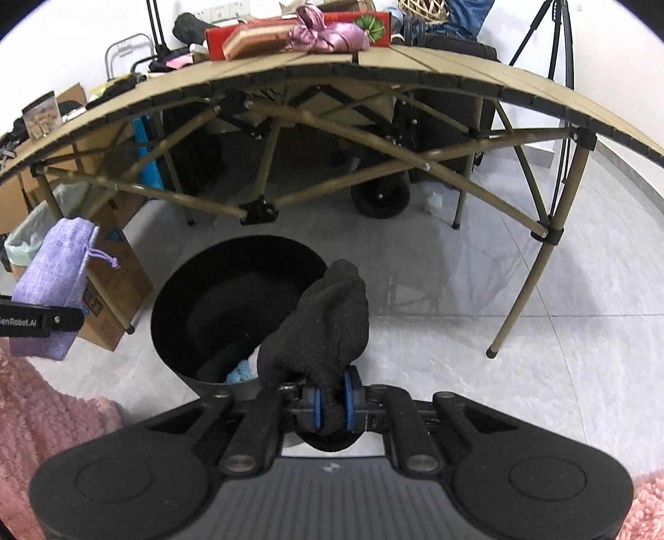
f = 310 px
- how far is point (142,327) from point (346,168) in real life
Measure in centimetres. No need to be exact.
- 88 cm.
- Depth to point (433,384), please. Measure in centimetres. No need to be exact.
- 54 cm.
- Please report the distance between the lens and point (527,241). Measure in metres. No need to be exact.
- 0.79 m.
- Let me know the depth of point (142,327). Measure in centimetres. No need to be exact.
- 65 cm.
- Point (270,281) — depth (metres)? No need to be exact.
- 0.45 m.
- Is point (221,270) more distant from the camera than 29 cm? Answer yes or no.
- Yes.
